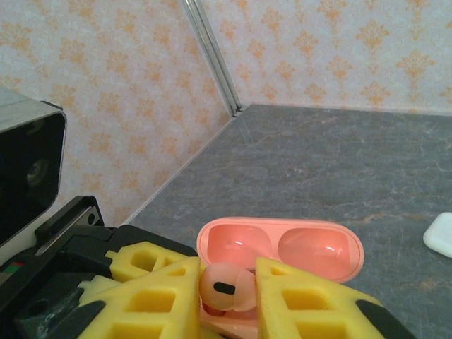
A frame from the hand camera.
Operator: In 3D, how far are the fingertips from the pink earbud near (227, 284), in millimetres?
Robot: 6 mm
